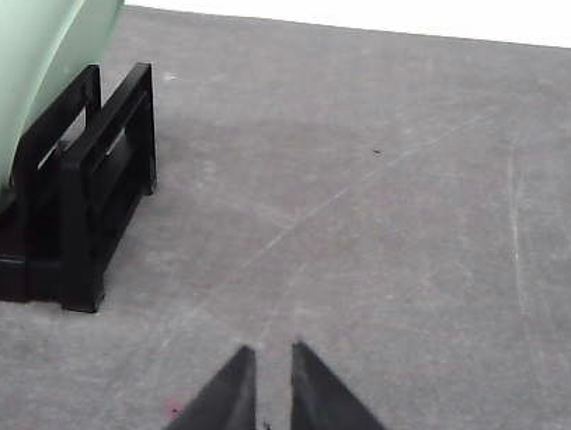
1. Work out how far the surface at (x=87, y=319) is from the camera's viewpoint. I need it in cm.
About 29.0 centimetres.
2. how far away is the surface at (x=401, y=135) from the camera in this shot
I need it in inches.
About 18.9 inches.
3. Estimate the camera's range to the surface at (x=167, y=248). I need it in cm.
About 34.0 centimetres.
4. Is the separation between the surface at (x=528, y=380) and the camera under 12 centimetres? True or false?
False.
